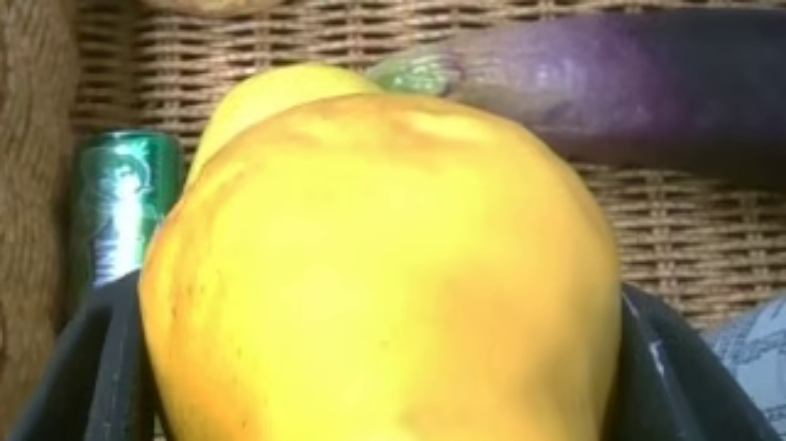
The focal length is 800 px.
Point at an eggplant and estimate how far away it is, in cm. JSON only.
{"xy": [774, 99], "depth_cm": 20.3}
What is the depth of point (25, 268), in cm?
19.3
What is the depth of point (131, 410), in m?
0.104
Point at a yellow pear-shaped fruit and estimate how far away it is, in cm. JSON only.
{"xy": [383, 270], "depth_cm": 8.9}
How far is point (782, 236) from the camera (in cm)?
23.6
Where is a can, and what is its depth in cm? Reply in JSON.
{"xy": [128, 184], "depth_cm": 21.7}
